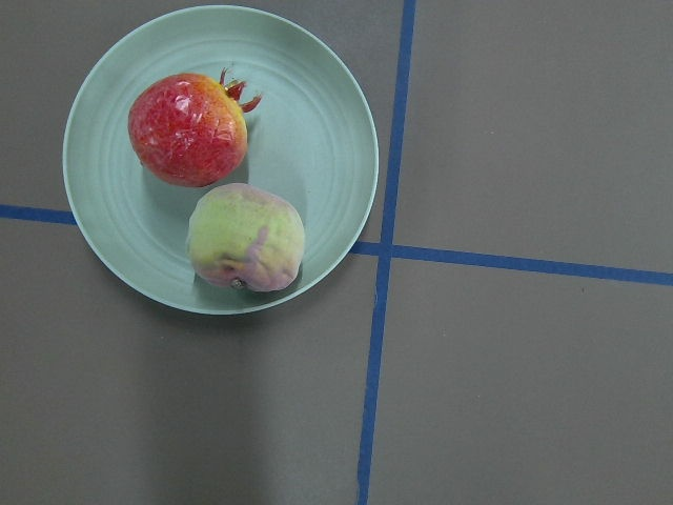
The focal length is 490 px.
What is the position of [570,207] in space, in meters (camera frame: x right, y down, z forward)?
(0.190, -0.035, 0.394)

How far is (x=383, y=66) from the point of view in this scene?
1.283 feet

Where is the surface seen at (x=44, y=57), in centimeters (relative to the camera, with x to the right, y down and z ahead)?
(-22.8, -15.1, 37.7)

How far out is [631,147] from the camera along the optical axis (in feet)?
1.311

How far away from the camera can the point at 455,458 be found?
0.381 metres

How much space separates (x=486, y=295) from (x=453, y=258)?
0.039 metres

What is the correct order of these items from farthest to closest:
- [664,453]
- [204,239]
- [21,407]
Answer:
[664,453], [21,407], [204,239]

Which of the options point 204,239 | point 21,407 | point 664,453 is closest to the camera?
point 204,239

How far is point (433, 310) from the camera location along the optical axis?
1.261 feet

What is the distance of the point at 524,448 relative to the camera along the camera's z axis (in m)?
0.384

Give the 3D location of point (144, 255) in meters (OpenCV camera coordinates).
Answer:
(-0.143, 0.003, 0.362)

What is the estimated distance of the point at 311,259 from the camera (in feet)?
1.202

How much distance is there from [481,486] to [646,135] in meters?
0.316

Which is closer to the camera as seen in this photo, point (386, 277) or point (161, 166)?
point (161, 166)

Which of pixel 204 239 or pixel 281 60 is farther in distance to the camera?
pixel 281 60

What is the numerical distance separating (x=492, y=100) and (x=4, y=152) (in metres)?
0.386

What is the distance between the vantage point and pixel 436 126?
0.391 m

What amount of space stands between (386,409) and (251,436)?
106mm

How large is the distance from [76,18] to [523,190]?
0.380 metres

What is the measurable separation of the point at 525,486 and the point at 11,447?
1.300 feet

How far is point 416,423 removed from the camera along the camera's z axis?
380 millimetres

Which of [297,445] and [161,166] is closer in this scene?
[161,166]

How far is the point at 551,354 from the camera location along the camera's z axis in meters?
0.388
